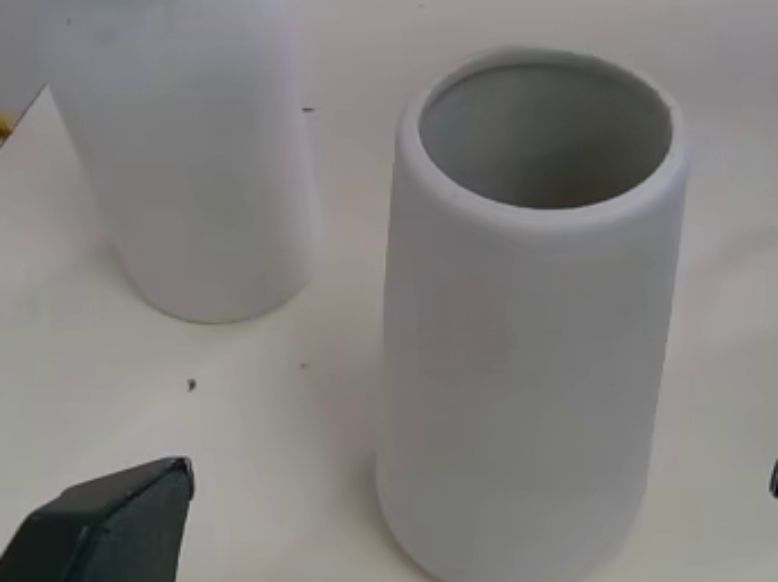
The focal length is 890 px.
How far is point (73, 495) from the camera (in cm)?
8.5
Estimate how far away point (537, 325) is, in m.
0.176
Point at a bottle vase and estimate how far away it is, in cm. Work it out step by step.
Pixel: (181, 125)
Endpoints: (58, 105), (300, 83)
Apparent size = √((300 - 58)² + (105 - 83)²) = 243 px
True size ≈ 7.4 cm
Distance from the camera = focal length × true size / apparent size = 890 × 7.4 / 243 = 27.1 cm
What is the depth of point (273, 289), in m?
0.321
